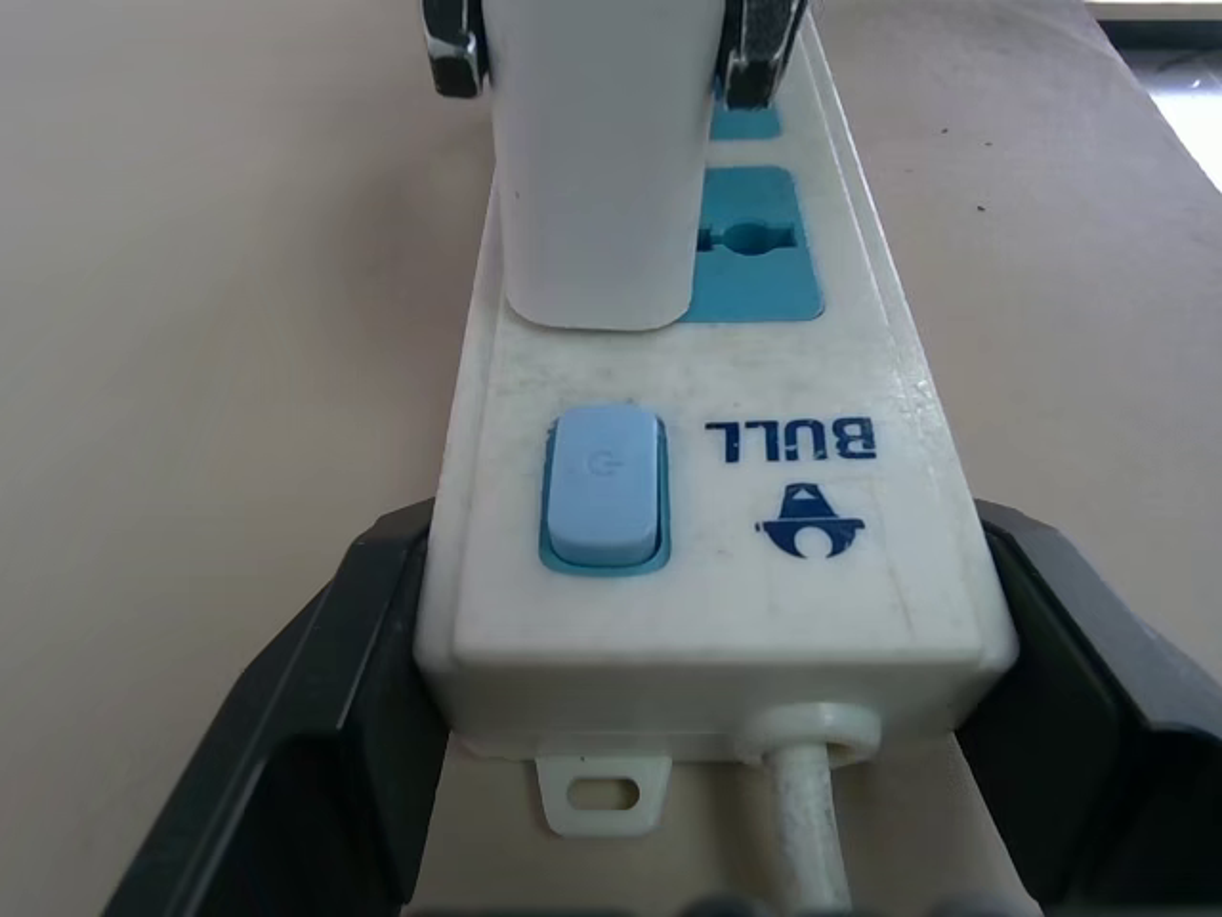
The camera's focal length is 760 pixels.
[request] If the blue switch stays put, which way does the power strip go to reach it, right or left?
[1] left [2] right
[reply] 1
[request] Based on the image, is the blue switch less than 2.7cm across?
[1] No [2] Yes
[reply] 2
